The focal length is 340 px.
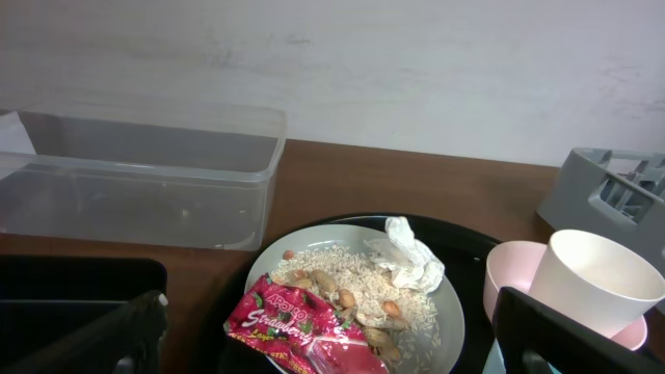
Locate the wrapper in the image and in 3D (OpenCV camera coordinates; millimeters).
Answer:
(307, 324), at (-19, 100, 244)

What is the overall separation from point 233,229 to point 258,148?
6.40 inches

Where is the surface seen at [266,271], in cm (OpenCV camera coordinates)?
(-6.2, 7.8, 31.3)

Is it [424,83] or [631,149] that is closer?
[424,83]

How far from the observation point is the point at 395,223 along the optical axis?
1.075 ft

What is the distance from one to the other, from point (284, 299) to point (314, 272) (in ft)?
0.189

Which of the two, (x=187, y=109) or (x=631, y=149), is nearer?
(x=187, y=109)

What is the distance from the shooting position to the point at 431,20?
0.530m

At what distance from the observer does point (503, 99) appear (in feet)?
1.945

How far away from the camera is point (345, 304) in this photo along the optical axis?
10.72 inches

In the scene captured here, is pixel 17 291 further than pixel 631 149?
No

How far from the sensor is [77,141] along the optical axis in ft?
1.486

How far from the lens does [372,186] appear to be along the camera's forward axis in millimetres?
504

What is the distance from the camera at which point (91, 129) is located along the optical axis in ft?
1.469

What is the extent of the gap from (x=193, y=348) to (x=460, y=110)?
551mm

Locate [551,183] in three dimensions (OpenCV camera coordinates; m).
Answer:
(0.386, -0.007, 0.592)

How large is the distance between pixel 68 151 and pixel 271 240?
32.3 centimetres

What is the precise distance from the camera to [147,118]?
44.5cm
